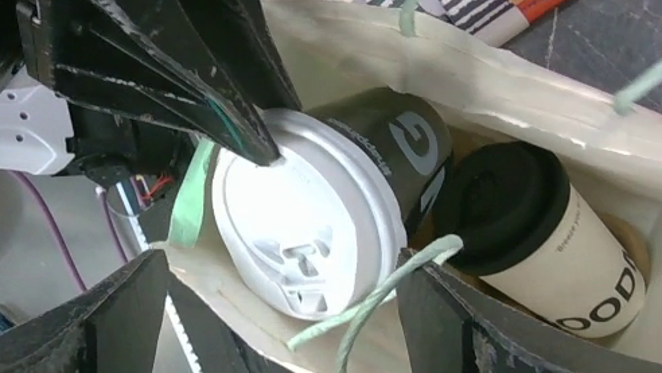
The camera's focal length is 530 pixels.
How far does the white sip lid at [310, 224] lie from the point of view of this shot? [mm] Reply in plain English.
Estimated at 200 mm.
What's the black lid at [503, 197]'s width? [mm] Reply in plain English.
73 mm wide.
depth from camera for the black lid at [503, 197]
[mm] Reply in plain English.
Roughly 296 mm.
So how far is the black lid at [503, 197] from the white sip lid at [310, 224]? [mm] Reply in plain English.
The distance is about 149 mm.
